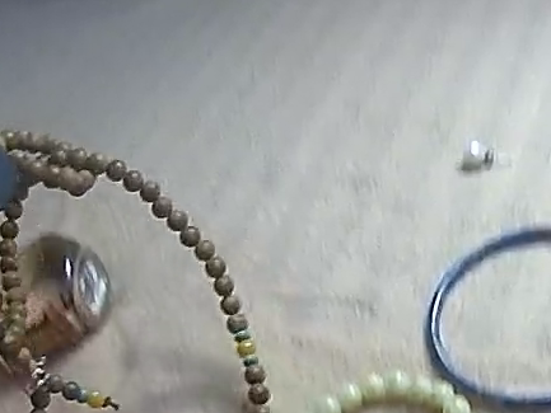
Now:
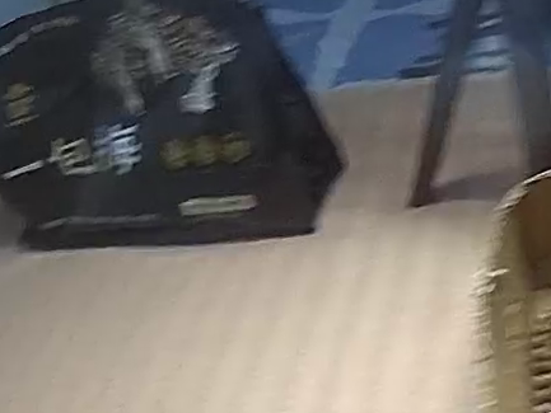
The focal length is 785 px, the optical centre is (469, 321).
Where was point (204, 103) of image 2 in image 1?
out of view
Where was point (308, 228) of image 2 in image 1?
out of view
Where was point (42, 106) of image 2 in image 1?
out of view
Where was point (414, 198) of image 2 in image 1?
out of view
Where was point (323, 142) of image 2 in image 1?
out of view
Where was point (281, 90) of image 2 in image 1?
out of view
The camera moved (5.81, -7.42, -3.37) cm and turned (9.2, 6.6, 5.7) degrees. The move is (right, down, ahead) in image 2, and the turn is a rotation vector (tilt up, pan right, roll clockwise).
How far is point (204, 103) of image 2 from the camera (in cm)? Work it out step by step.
Match in image 1: out of view, so can't triangulate
Depth ~ 40.7 cm
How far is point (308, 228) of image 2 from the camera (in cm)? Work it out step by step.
Match in image 1: out of view, so can't triangulate
Depth ~ 44.1 cm
